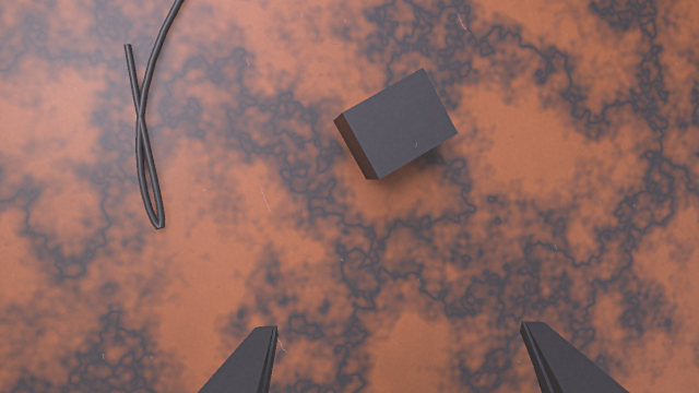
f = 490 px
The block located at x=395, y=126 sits 28.2 cm from the camera.
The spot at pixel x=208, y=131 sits 30.2 cm from the camera.
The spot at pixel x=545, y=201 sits 34.1 cm from the camera.
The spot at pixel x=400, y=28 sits 32.0 cm from the camera.
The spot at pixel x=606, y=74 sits 34.6 cm from the camera.
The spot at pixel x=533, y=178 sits 33.9 cm from the camera.
